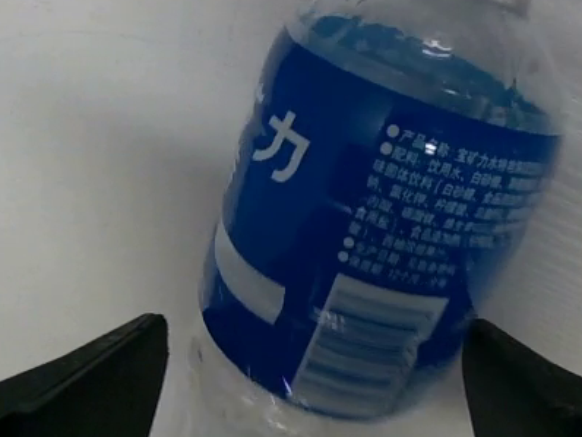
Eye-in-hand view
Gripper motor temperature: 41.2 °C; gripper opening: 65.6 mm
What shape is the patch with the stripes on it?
It is roughly rectangular.

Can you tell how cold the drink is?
No, a photo can't show the temperature of the drink.

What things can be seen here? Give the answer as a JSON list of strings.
["plastic bottle with a blue label", "two black gripper fingers", "white surface"]

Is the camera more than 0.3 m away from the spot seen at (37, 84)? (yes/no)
No.

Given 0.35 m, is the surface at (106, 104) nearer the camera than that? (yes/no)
Yes.

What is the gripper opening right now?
65.6 mm

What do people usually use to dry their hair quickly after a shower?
A hair dryer

